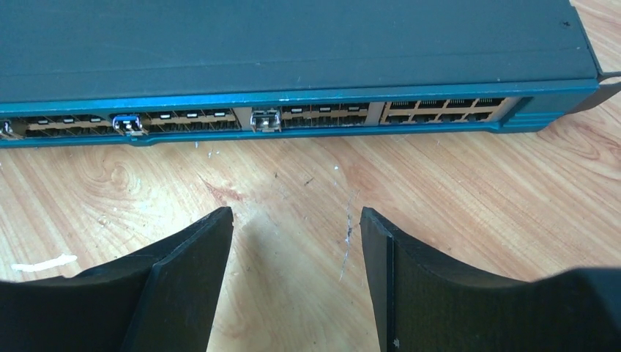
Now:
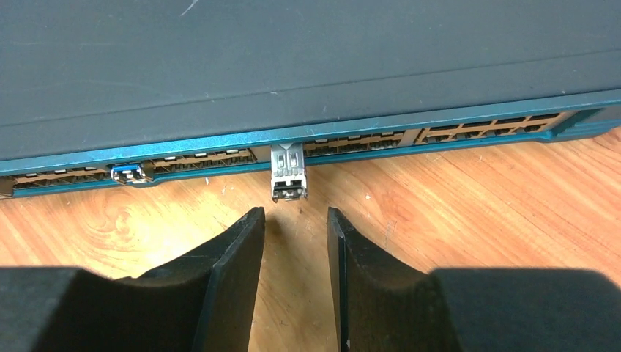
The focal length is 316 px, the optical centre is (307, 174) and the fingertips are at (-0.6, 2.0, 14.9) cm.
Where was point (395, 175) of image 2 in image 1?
[362, 151]
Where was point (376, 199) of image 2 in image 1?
[343, 170]
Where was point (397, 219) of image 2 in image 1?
[360, 188]
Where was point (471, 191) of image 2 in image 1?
[428, 169]
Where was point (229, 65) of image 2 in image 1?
[223, 40]
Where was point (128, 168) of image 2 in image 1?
[128, 118]
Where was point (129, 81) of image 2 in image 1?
[138, 47]
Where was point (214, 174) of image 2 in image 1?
[203, 139]
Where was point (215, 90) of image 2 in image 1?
[209, 58]
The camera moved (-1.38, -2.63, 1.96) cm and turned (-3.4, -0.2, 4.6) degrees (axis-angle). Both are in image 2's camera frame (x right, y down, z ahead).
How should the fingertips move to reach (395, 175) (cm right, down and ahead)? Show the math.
In image 1: (362, 151)
Lens distortion: small
Without the rotation = (362, 151) rotated by (3.4, 0.2, -4.6) degrees = (361, 128)
Parallax in y = 128 − 175 = -47 px
Pixels from centre = 128 − 174 = -46 px
Depth = (focal length × move down − pixels from centre × move ahead) ÷ parallax = (316 × (-2.63) − (-46) × 1.96) ÷ (-47) = (-831.08 − (-90.16)) ÷ (-47) = -740.92 ÷ (-47) = 15.8 cm
Right of the camera = (x − centre x) × depth ÷ focal length = (395 − 307) × 15.8 ÷ 316 = 4.4 cm
Down from the camera = (y − centre y) × depth ÷ focal length = (175 − 174) × 15.8 ÷ 316 = 0.1 cm
Offset = (right, down, depth) − fingertips = (4.4, 0.1, 15.8) − (-0.6, 2.0, 14.9) = (5.0, -1.9, 0.9) cm
If I closed now, would that point be between the fingertips? no
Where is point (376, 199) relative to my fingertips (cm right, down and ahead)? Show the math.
In image 1: (343, 170)
Lens distortion: small
Without the rotation = (343, 170) rotated by (3.4, 0.2, -4.6) degrees = (343, 148)
Parallax in y = 148 − 199 = -51 px
Pixels from centre = 148 − 174 = -26 px
Depth = (focal length × move down − pixels from centre × move ahead) ÷ parallax = (316 × (-2.63) − (-26) × 1.96) ÷ (-51) = (-831.08 − (-50.96)) ÷ (-51) = -780.12 ÷ (-51) = 15.3 cm
Right of the camera = (x − centre x) × depth ÷ focal length = (376 − 307) × 15.3 ÷ 316 = 3.3 cm
Down from the camera = (y − centre y) × depth ÷ focal length = (199 − 174) × 15.3 ÷ 316 = 1.2 cm
Offset = (right, down, depth) − fingertips = (3.3, 1.2, 15.3) − (-0.6, 2.0, 14.9) = (3.9, -0.8, 0.4) cm
If I closed now, would that point be between the fingertips? maybe
